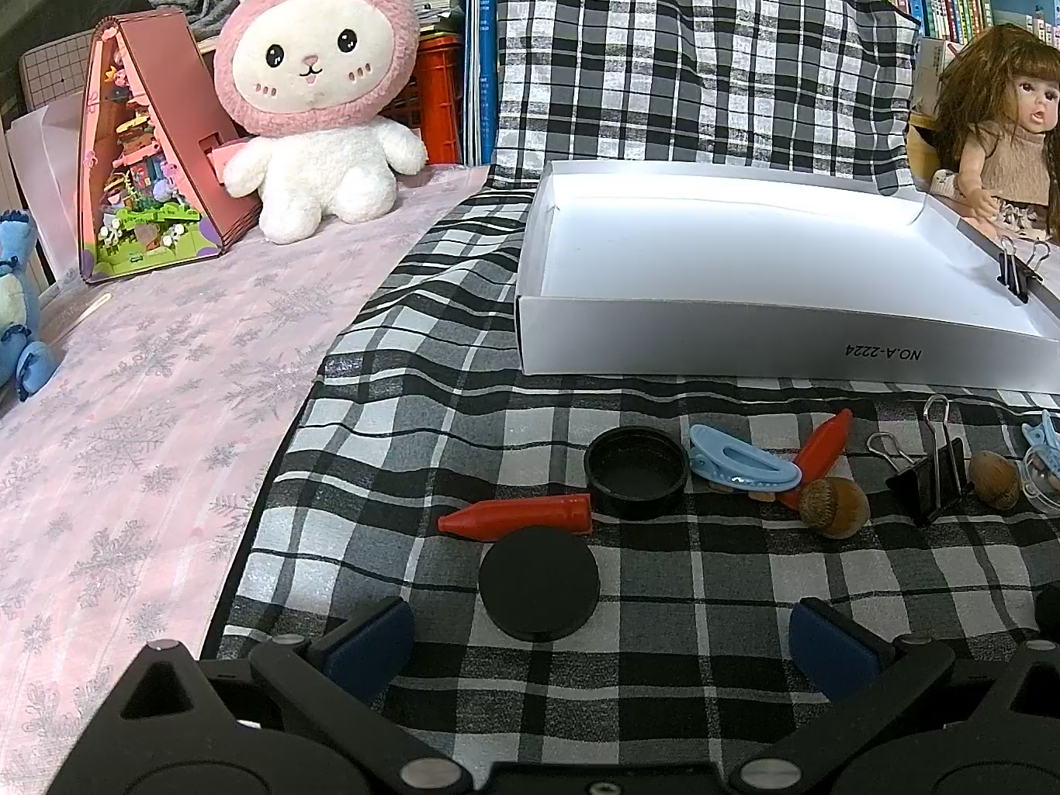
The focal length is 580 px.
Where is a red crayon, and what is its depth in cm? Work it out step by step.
Position in the image: (517, 517)
Edge pixels: (437, 525), (591, 513)
Size in pixels = √((591 - 437)² + (525 - 513)²) = 154 px
True size ≈ 4.7 cm
Depth = focal length × true size / size in pixels = 580 × 4.7 / 154 = 17.7 cm
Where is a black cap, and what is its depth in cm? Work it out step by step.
Position in the image: (636, 472)
Edge pixels: (584, 472), (687, 472)
Size in pixels = 687 - 584 = 103 px
True size ≈ 3.3 cm
Depth = focal length × true size / size in pixels = 580 × 3.3 / 103 = 18.6 cm
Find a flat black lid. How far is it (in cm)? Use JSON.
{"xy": [540, 582], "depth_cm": 15.6}
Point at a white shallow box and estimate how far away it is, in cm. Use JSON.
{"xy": [763, 233], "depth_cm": 35.3}
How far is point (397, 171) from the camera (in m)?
0.435
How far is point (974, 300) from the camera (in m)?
0.304
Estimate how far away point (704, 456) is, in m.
0.188
